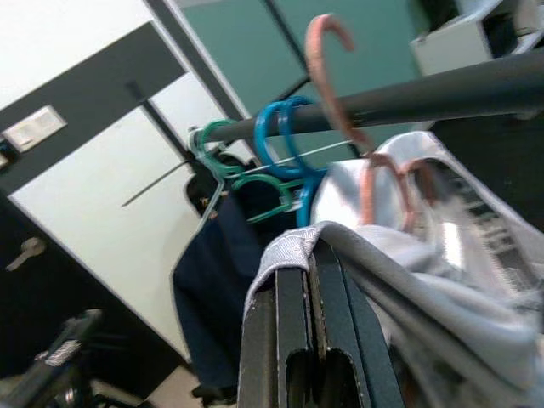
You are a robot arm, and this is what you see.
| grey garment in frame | Yes. |
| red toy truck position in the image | Not in view. |
